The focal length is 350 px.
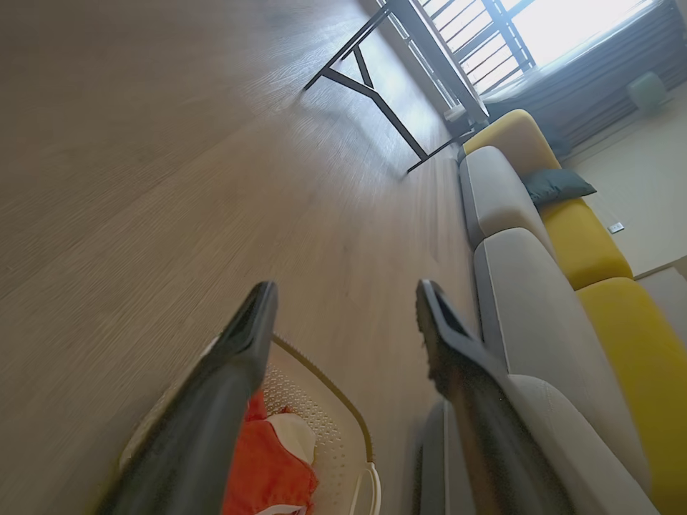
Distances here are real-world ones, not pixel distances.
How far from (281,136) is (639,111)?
12.503 ft

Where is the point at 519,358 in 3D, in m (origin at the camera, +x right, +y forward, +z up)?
(0.615, 1.211, -0.356)

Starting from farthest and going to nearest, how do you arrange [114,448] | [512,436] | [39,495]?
[114,448] > [39,495] > [512,436]

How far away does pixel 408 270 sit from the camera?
1256mm

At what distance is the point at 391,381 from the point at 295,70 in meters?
1.206

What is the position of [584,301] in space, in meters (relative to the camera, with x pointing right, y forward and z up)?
(1.280, 1.807, -0.235)

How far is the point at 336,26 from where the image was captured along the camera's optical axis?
2.155 metres

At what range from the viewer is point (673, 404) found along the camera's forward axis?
1.254 meters

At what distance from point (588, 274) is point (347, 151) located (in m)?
1.582

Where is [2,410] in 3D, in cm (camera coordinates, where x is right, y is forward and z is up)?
(-37.0, 37.9, -16.7)

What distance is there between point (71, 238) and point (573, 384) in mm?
1274

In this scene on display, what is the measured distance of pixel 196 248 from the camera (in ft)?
2.165

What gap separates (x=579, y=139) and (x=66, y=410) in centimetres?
434.6

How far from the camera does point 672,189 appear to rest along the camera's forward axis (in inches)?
92.55

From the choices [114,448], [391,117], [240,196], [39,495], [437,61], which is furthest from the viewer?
[391,117]

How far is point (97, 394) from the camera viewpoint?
450 mm

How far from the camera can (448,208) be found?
2033mm

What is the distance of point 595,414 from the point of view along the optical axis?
961 mm

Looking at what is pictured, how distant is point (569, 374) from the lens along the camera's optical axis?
3.463 ft

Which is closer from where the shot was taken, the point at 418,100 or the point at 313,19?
the point at 313,19

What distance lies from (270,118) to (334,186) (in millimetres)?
286

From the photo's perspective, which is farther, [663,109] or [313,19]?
[663,109]

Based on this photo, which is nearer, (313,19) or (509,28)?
(313,19)
